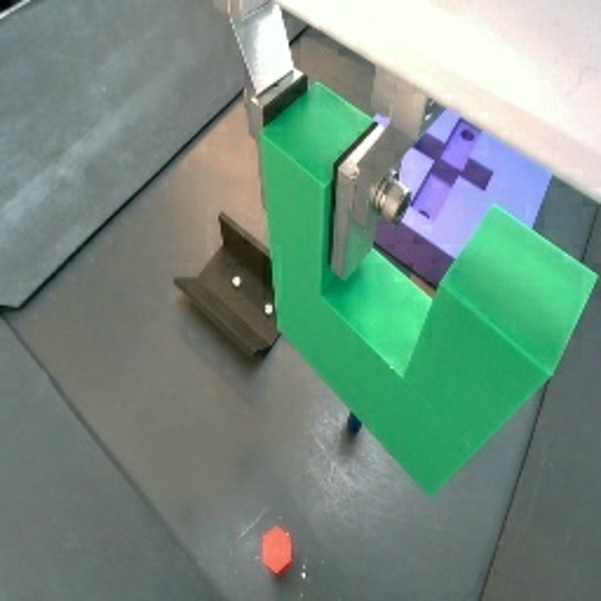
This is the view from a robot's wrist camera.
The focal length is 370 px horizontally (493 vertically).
Prompt: Depth estimate for the surface at x=503, y=508, please. Tell me briefly.
Response: Roughly 36.0 cm.

Prompt: the depth at the surface at x=461, y=160? Tell me briefly.
Response: Close to 51.1 cm.

Prompt: Estimate depth: the surface at x=494, y=231. Tell me briefly.
Response: Estimated at 10.0 cm.

Prompt: Is the surface at x=76, y=458 nearer the camera than the surface at x=50, y=196, or is it the reverse? Tell me briefly.
Response: The surface at x=76, y=458 is nearer.

Prompt: What's the camera depth reading for the surface at x=59, y=451? Tell me briefly.
Response: Close to 35.5 cm.

